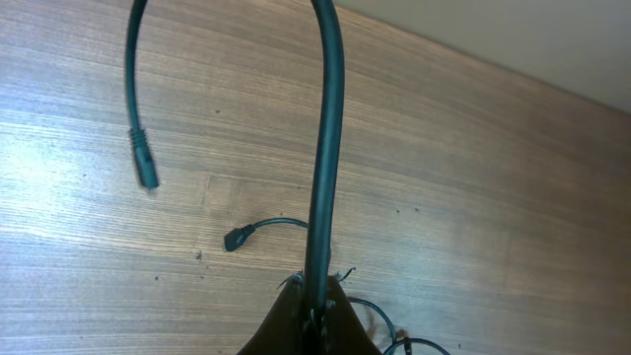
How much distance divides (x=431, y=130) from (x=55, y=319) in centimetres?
52.7

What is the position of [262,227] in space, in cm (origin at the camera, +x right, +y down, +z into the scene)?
(-6.7, 6.1, 40.0)

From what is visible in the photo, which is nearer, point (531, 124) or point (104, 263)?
point (104, 263)

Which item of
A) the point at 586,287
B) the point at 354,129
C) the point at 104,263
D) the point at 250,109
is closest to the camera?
the point at 104,263

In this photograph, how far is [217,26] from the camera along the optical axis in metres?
0.412

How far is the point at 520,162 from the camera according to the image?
1.809 feet

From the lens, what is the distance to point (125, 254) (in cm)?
34.9

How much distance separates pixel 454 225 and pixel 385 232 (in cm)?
12.2

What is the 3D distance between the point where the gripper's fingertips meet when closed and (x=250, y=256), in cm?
31.2

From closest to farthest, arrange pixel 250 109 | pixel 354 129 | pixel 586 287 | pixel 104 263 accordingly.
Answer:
pixel 104 263, pixel 250 109, pixel 354 129, pixel 586 287

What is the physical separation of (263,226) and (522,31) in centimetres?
47.7

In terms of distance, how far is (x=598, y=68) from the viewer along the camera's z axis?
538 millimetres

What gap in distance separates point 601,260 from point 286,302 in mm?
752

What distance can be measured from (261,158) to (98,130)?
18.5 centimetres

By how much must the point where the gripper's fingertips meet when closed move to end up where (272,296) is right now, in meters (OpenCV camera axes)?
(-0.053, 0.111, 0.298)

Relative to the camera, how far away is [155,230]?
361 mm

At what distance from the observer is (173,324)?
355 millimetres

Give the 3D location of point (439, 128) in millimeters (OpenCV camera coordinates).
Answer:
(195, -79, 505)

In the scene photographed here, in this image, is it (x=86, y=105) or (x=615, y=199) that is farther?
(x=615, y=199)

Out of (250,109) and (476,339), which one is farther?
(476,339)

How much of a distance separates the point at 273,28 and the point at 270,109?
0.117 metres

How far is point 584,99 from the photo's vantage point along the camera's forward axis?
0.625m

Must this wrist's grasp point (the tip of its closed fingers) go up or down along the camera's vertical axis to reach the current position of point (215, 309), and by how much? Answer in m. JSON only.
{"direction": "down", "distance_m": 0.119}

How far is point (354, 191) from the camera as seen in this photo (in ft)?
1.460

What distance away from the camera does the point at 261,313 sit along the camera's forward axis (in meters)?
0.387

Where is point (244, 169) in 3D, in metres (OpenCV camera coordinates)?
(-0.090, -0.012, 0.401)

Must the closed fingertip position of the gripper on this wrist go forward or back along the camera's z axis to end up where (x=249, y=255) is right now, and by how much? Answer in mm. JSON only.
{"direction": "forward", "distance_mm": 295}
